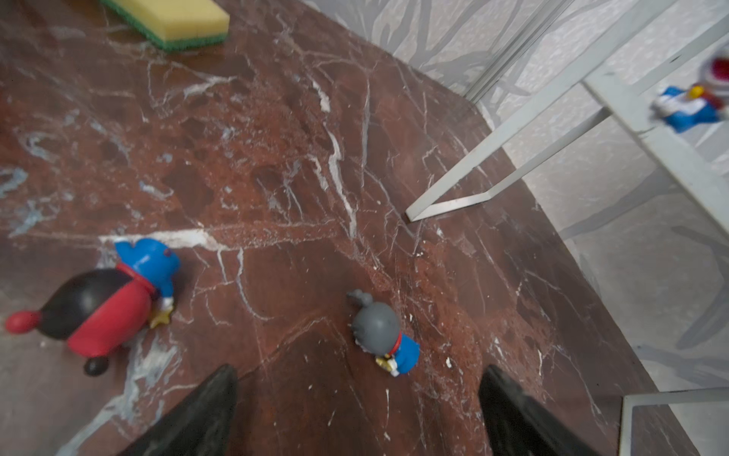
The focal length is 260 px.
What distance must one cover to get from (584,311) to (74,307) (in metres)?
0.53

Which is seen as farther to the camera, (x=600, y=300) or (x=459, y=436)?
(x=600, y=300)

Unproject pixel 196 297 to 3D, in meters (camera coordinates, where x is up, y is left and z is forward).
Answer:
(-0.032, 0.081, 0.131)

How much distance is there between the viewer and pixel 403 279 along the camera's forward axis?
0.702ft

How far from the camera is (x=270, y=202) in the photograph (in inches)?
7.20

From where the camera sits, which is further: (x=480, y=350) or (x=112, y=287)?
(x=480, y=350)

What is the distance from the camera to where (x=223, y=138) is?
18.8 centimetres

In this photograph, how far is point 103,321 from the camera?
9.1 centimetres

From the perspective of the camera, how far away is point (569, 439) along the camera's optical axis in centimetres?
6.0

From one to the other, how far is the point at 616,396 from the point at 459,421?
279 mm

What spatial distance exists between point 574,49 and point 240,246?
716 mm

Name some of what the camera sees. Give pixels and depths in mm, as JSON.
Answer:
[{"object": "red-and-black toy", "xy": [106, 312], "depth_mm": 92}, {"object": "yellow sponge", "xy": [174, 19], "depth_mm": 191}, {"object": "grey toy", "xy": [379, 331], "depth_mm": 148}]

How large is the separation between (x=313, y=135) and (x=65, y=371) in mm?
213

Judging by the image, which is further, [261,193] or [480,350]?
[480,350]

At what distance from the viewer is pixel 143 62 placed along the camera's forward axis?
0.18m

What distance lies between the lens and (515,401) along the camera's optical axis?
73mm

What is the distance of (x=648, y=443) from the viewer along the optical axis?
0.29 m

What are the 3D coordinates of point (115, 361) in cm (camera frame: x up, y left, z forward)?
(-5.1, 9.9, 10.5)
